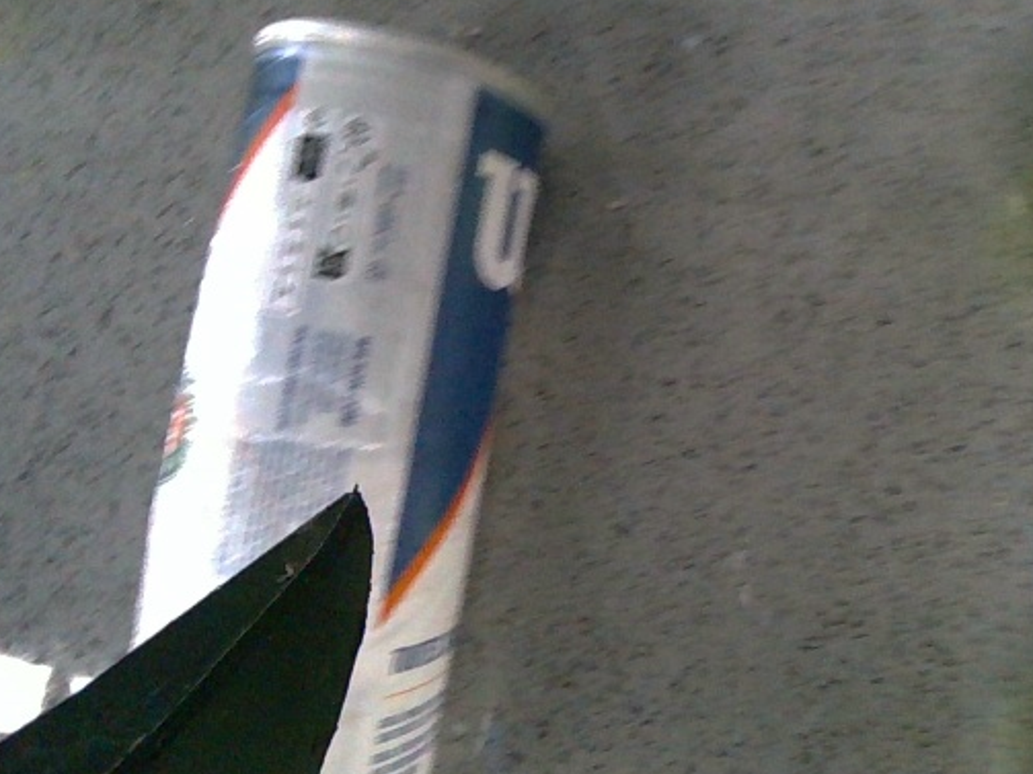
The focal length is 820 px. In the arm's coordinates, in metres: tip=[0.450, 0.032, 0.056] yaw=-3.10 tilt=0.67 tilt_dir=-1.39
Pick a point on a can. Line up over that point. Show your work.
Can: at (366, 265)
Spot straight below the gripper: (703, 483)
Gap right in the image ~ -0.075 m
Gap up in the image ~ 0.049 m
Image right, in the arm's axes = (cos(yaw), sin(yaw)) = (cos(-3.10), sin(-3.10)) = (-0.999, -0.042)
Image up, in the arm's axes = (-sin(yaw), cos(yaw)) = (0.042, -0.999)
Move = gap right * image right + gap up * image up = -0.075 * (-0.999, -0.042) + 0.049 * (0.042, -0.999) = (0.077, -0.046) m
Target = tip + move = (0.450, 0.032) + (0.077, -0.046) = (0.527, -0.014) m
Distance to move = sqrt(0.077**2 + (-0.046)**2) = 0.090 m
Already lined up (within 0.02 m)? 0.090 >= 0.02, so no
